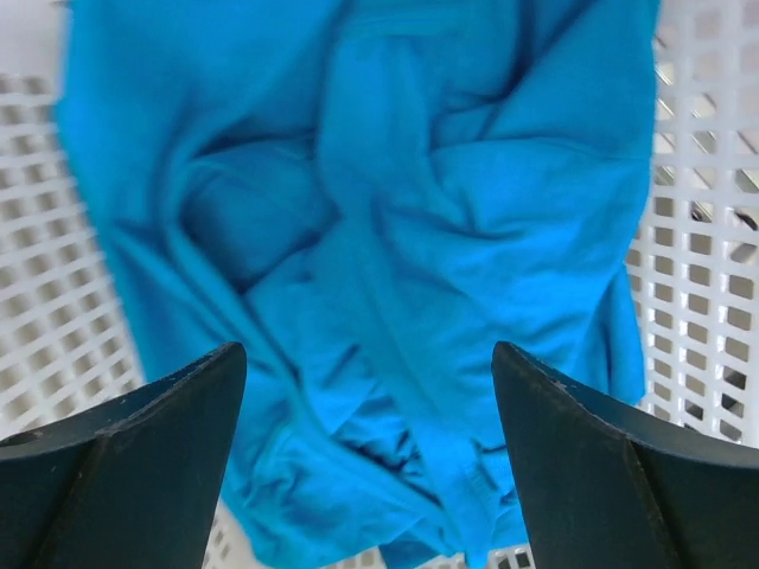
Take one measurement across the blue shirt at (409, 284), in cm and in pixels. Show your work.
Physical span ~ 20.3 cm
Edge pixels: (115, 284), (629, 284)
Span in pixels = 629 - 115 = 514 px
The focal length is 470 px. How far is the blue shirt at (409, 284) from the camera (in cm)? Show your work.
Distance = focal length * physical span / span in pixels = 470 * 20.3 / 514 = 18.6 cm
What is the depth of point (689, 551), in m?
0.061
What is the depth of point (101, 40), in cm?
16.0
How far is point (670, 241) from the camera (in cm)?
16.4
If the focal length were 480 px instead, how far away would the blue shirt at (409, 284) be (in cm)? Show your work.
Distance = focal length * physical span / span in pixels = 480 * 20.3 / 514 = 19.0 cm
